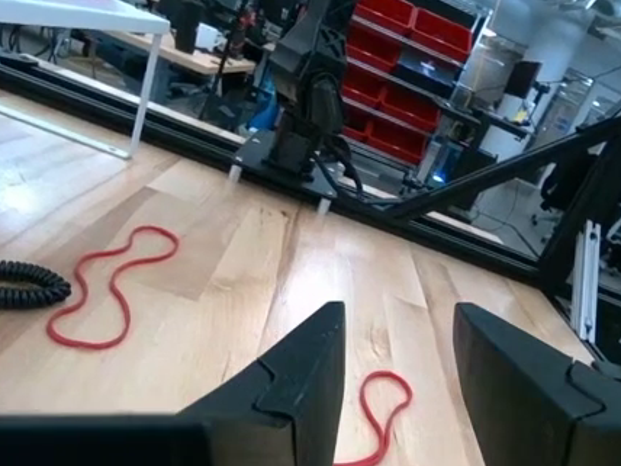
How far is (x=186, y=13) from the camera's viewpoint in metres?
1.73

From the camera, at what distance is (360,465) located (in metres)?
0.23

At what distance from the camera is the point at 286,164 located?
0.56 metres

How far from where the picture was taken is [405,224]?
1.865 feet

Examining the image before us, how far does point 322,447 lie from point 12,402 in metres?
0.18

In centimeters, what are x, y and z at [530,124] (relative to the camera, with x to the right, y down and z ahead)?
(169.9, -84.2, 348.3)

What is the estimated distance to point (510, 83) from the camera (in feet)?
11.36

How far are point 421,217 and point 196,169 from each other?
0.28 meters

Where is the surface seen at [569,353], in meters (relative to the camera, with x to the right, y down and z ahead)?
(0.259, 0.120, 0.440)

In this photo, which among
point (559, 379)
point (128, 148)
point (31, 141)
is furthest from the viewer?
point (128, 148)

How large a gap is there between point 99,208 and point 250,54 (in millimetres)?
2297

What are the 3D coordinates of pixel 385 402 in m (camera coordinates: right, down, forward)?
(0.046, 0.104, 0.281)

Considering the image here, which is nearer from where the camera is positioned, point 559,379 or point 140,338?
point 559,379

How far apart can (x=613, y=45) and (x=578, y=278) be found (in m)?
4.17

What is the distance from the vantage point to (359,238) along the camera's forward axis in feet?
1.69

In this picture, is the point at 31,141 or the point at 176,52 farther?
the point at 176,52

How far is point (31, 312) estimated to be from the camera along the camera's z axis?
255 millimetres

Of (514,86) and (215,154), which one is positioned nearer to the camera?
(215,154)

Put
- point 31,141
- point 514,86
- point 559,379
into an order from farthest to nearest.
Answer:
1. point 514,86
2. point 31,141
3. point 559,379

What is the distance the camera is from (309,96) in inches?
20.06

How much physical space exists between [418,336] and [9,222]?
29.7 cm

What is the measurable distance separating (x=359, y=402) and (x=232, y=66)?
1.87 m

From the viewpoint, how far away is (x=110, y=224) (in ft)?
1.19
